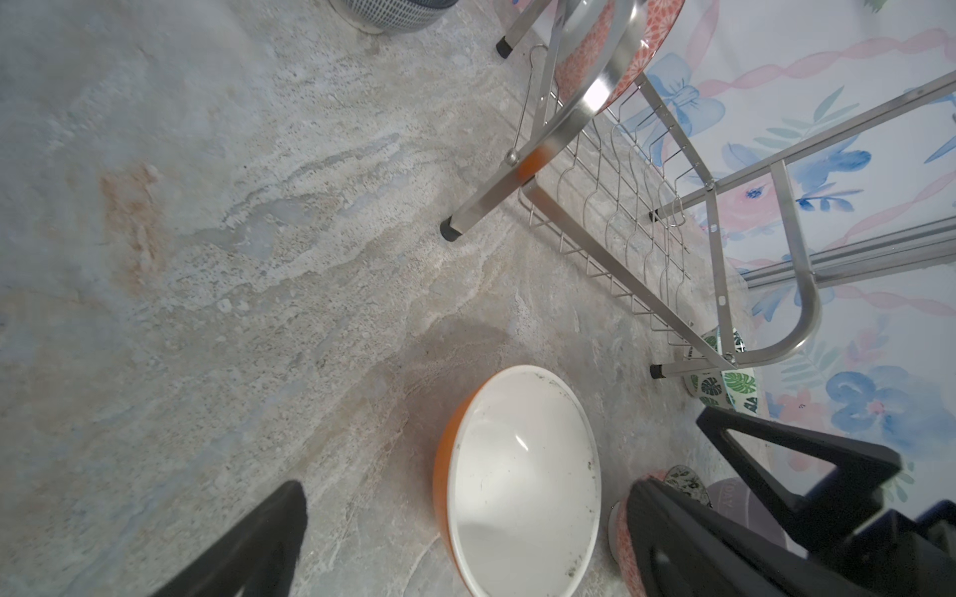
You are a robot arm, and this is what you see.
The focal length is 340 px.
<question>What distance is the bowl located at (x=516, y=483) from the camera at?
1. 237 millimetres
2. 154 millimetres</question>
<answer>1.</answer>
<question>how far left or right do the fingers have to go to be in line with the bowl located at (x=516, y=483)
1. right: 34 millimetres
2. left: 34 millimetres</question>
<answer>1.</answer>
